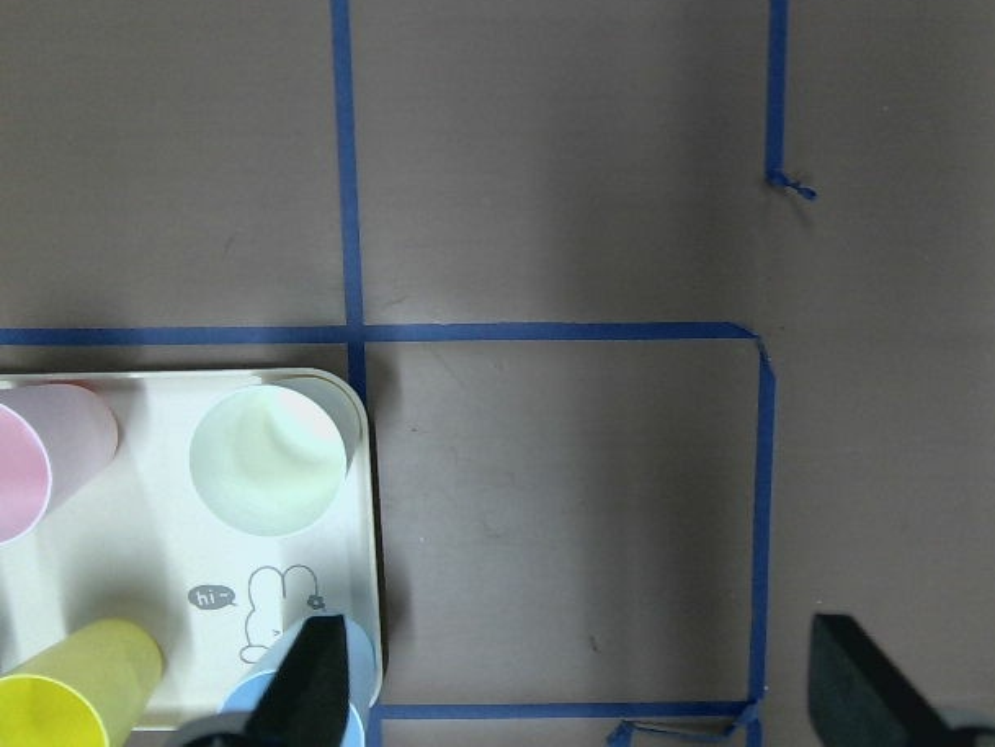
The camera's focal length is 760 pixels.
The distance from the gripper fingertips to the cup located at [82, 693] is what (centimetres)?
34.2 cm
